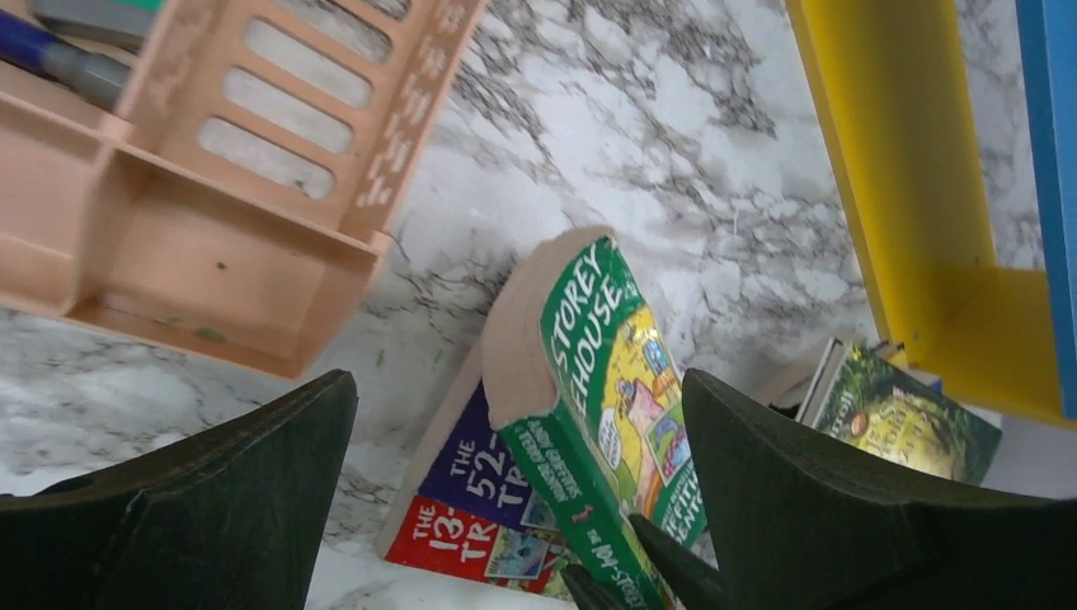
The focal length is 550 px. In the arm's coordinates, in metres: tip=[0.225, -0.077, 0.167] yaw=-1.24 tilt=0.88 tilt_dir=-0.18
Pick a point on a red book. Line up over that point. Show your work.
Red book: at (446, 547)
Where the gripper would land: (373, 314)
Offset right in the image ≈ 0.030 m
Offset up in the image ≈ -0.130 m
Image right, in the arm's axes = (cos(yaw), sin(yaw)) = (cos(-1.24), sin(-1.24)) = (0.325, -0.946)
Image up, in the arm's axes = (-sin(yaw), cos(yaw)) = (0.946, 0.325)
Move = offset right × image right + offset up × image up = 0.030 × (0.325, -0.946) + (-0.130) × (0.946, 0.325) = (-0.113, -0.071) m
Goal = tip + move = (0.225, -0.077) + (-0.113, -0.071) = (0.112, -0.148) m
Length of the move = √((-0.113)² + (-0.071)²) = 0.133 m
Already lined up (within 0.02 m)? 0.133 ≥ 0.02, so no
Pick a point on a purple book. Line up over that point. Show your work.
Purple book: at (476, 464)
Where the gripper would land: (373, 314)
Offset right in the image ≈ 0.039 m
Offset up in the image ≈ -0.075 m
Image right, in the arm's axes = (cos(yaw), sin(yaw)) = (cos(-1.24), sin(-1.24)) = (0.325, -0.946)
Image up, in the arm's axes = (-sin(yaw), cos(yaw)) = (0.946, 0.325)
Move = offset right × image right + offset up × image up = 0.039 × (0.325, -0.946) + (-0.075) × (0.946, 0.325) = (-0.058, -0.061) m
Goal = tip + move = (0.225, -0.077) + (-0.058, -0.061) = (0.167, -0.138) m
Length of the move = √((-0.058)² + (-0.061)²) = 0.084 m
Already lined up (within 0.02 m)? 0.084 ≥ 0.02, so no
